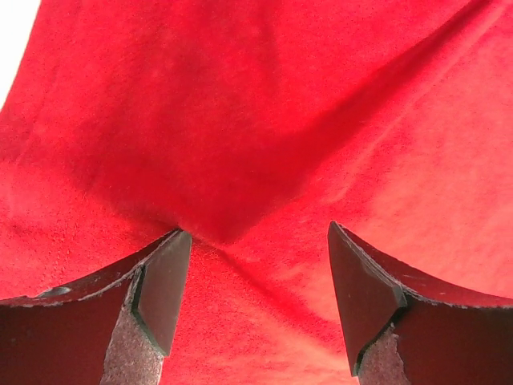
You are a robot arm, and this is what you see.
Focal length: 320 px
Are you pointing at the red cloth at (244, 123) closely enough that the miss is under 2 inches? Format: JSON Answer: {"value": true}
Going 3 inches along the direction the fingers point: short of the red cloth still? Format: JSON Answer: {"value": false}
